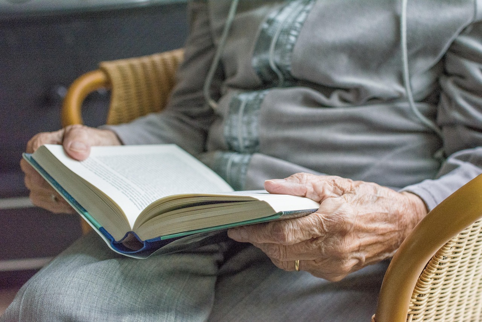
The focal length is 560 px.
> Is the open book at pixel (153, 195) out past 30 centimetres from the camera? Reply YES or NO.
YES
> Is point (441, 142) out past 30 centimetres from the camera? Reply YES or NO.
YES
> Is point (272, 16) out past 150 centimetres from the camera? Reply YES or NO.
NO
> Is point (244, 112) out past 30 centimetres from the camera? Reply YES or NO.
YES
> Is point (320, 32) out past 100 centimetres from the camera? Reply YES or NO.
NO
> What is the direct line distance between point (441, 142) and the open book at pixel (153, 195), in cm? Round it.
The distance is about 30 centimetres.
